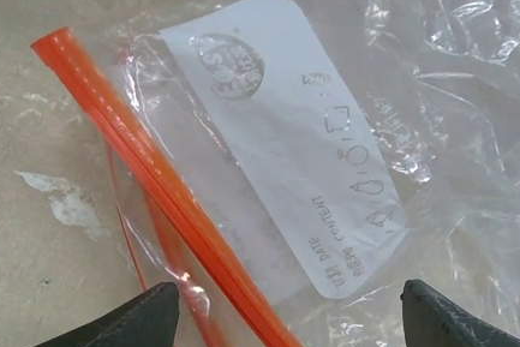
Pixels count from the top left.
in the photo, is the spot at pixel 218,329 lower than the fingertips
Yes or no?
Yes.
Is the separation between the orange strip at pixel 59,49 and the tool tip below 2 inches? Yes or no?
No.
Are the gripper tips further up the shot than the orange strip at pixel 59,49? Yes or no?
No.
